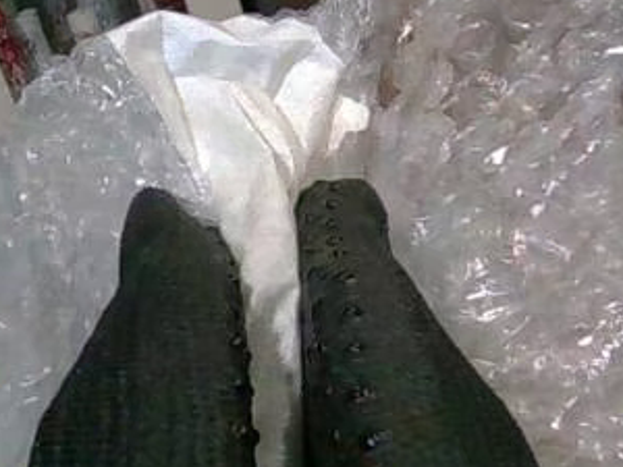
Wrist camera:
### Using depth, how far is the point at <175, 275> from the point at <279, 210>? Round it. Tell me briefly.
Somewhere around 2 centimeters.

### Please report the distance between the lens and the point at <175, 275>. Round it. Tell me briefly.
7 centimeters, roughly.

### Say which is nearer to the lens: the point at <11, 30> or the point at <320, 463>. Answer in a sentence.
That's the point at <320, 463>.

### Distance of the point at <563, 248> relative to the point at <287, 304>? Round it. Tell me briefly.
Just about 4 centimeters.

